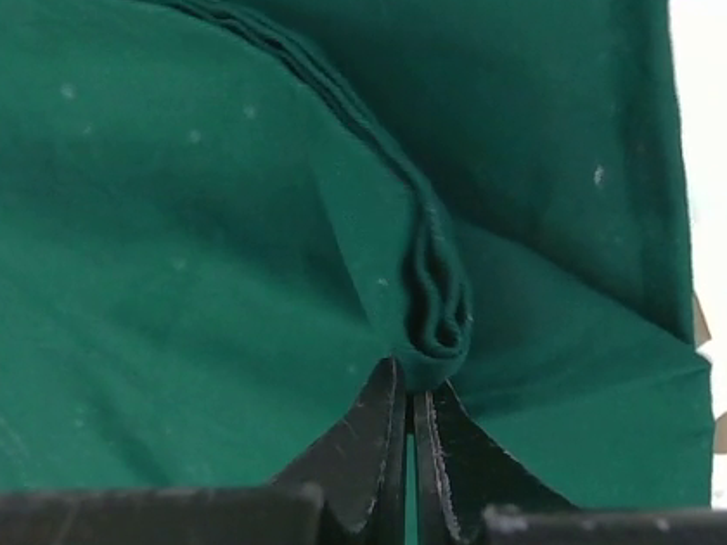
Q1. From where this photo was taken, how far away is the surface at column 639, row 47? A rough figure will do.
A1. 15 cm.

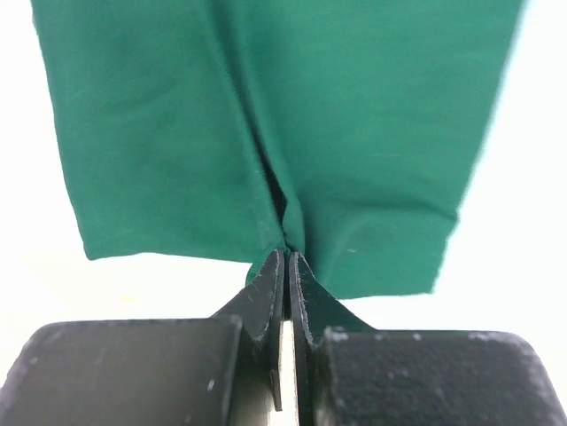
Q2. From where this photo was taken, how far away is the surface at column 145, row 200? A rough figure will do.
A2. 21 cm.

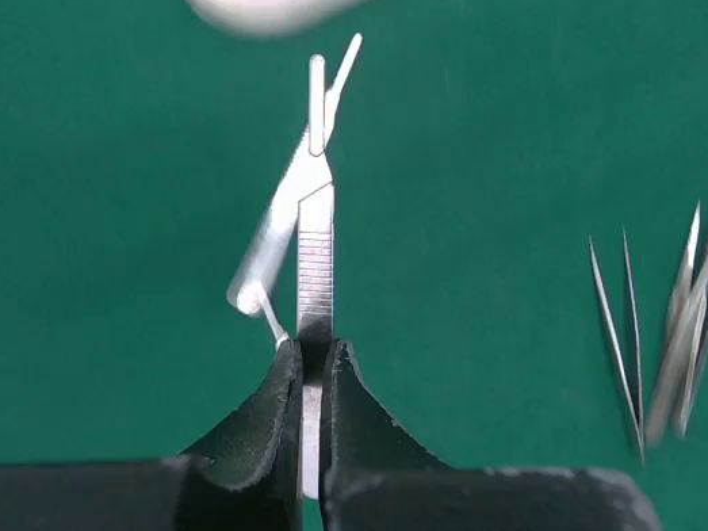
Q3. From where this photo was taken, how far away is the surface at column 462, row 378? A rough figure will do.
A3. 27 cm.

